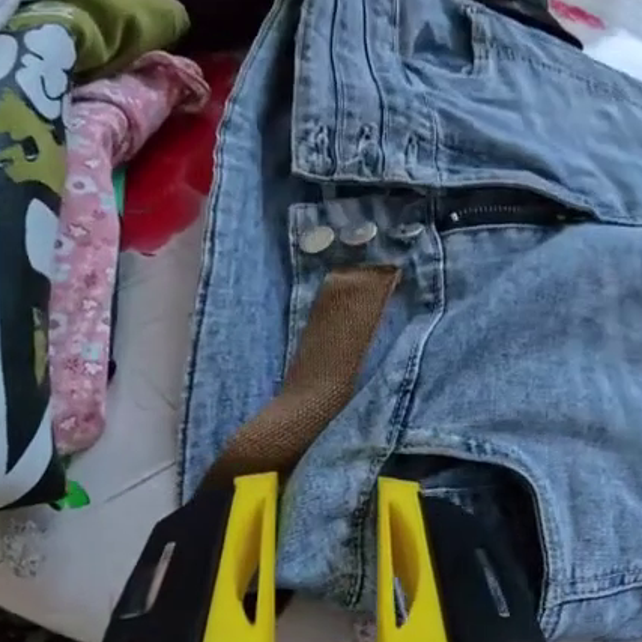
The range from the camera to the surface at (561, 278) is 17 centimeters.
The range from the camera to the surface at (226, 268) is 18 centimeters.
The estimated depth of the surface at (74, 453) from the camera is 17 centimeters.
Depth comparison of the surface at (293, 212) and the surface at (372, 399): the farther is the surface at (293, 212).
Taking depth into account, the surface at (561, 278) and the surface at (293, 212) are 13 centimeters apart.
Between the surface at (248, 124) and the surface at (345, 339), the one that lies farther from the camera is the surface at (248, 124).
